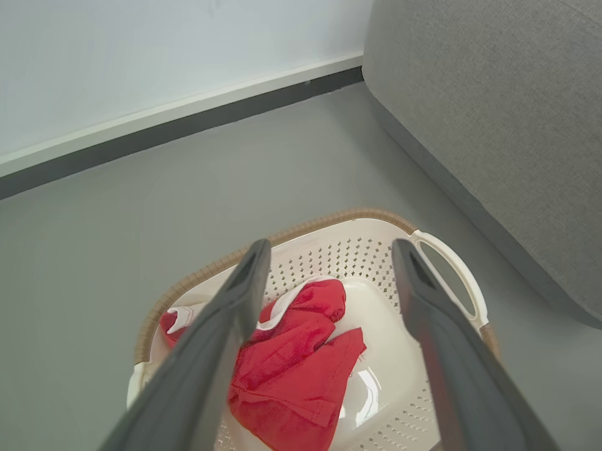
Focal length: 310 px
The cloth @ (291, 357) is how far from the camera?
[A] 347 mm
[B] 488 mm
Answer:
[A]
Now find how far the cloth @ (291, 357) is from the surface at (158, 237).
[A] 834 mm
[B] 489 mm
[C] 287 mm
Answer:
[C]
How far back from the lens is the surface at (93, 237)?
[A] 487 mm
[B] 1063 mm
Answer:
[A]
